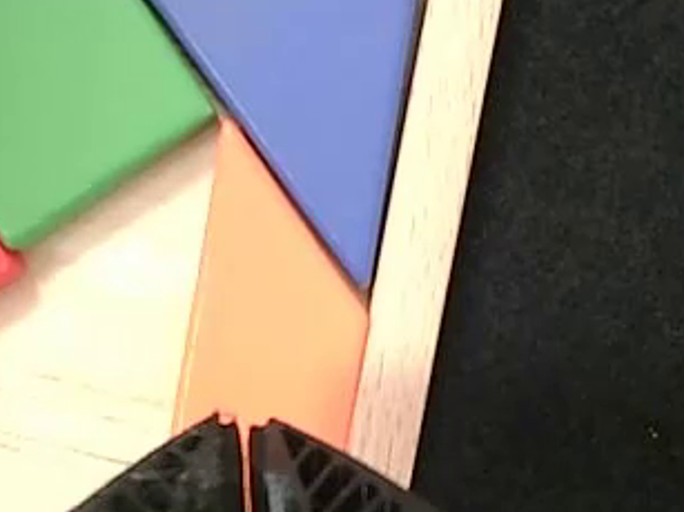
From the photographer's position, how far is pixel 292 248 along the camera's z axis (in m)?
0.15

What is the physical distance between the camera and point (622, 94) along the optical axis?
15.5cm

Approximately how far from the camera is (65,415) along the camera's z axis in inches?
6.02

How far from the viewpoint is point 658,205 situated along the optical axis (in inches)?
6.09

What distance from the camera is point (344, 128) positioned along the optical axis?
14.7 cm

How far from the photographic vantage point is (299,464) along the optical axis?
0.12 meters

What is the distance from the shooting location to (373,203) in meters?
0.15

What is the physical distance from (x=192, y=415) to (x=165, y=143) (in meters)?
0.04

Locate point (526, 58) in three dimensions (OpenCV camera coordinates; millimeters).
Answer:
(28, -29, 154)

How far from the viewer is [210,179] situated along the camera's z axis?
15.3 centimetres

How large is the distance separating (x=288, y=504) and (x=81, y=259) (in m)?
0.06

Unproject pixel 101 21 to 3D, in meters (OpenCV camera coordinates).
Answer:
(-0.034, -0.033, 0.146)

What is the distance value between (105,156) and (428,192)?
4.7cm

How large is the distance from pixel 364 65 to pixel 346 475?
0.06 m

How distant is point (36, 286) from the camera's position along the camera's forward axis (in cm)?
15.3

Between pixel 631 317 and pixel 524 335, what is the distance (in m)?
0.02

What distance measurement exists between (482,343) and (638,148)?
0.04 meters

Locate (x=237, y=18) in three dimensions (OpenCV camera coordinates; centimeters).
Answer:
(-1.5, -3.4, 14.7)
